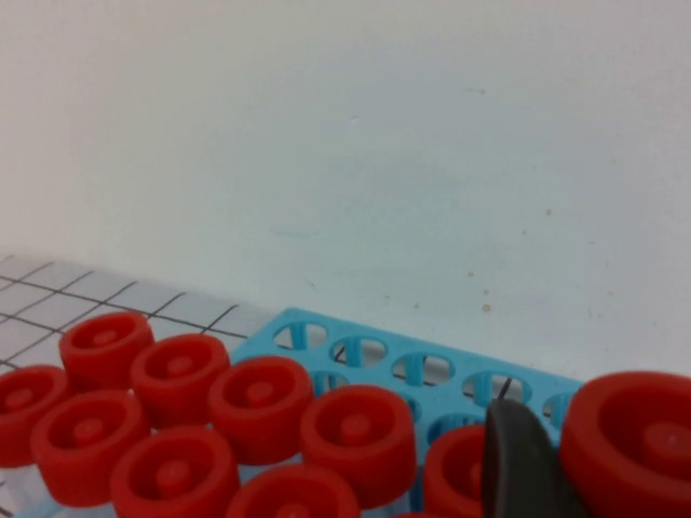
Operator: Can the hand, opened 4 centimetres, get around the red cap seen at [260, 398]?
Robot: yes
